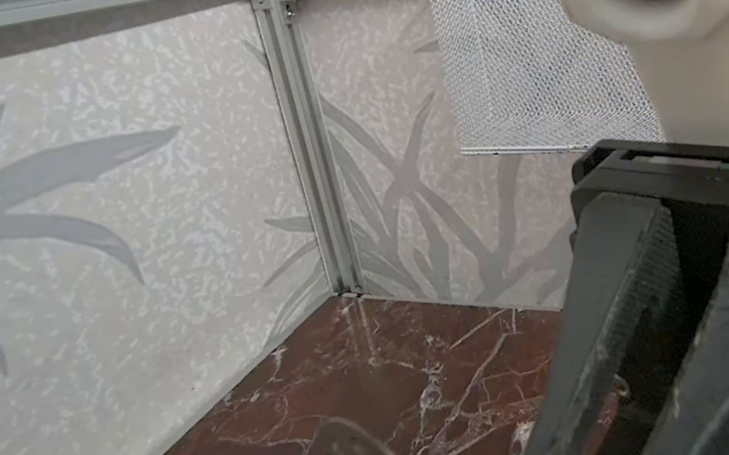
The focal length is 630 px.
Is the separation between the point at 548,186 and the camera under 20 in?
No
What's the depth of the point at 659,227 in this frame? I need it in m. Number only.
0.129
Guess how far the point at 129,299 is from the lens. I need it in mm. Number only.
704
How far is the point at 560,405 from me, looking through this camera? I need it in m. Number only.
0.116
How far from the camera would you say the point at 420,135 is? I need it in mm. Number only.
782
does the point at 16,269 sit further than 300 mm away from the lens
Yes
